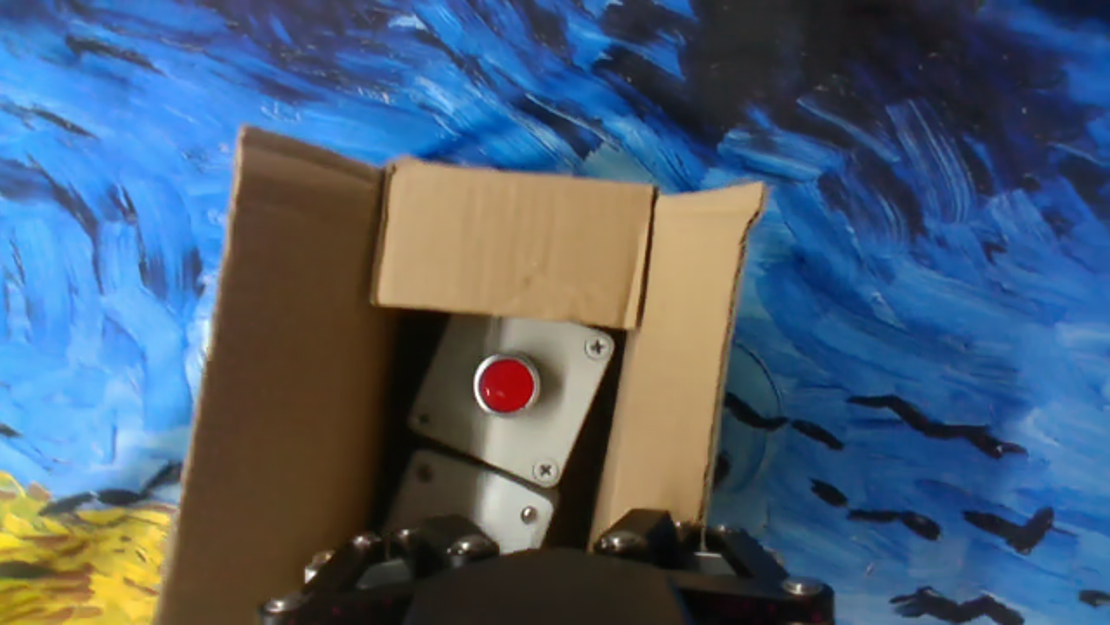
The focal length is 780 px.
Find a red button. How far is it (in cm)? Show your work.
Position in the image: (505, 386)
Edges: (474, 385), (538, 385)
Span in the image = 538 - 474 = 64 px
Physical span ~ 2.8 cm
Depth = focal length * physical span / span in the image = 780 * 2.8 / 64 = 34.1 cm
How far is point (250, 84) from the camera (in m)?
0.445
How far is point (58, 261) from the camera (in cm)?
44.3
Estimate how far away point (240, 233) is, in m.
0.258
